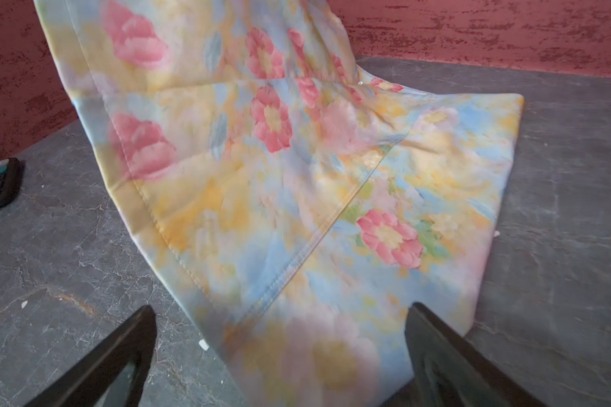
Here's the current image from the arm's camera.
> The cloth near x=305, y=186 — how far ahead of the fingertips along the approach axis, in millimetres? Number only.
136
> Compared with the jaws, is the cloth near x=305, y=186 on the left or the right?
right
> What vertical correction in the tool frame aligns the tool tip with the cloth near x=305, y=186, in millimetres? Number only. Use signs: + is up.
-20
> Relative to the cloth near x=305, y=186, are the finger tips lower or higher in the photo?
lower
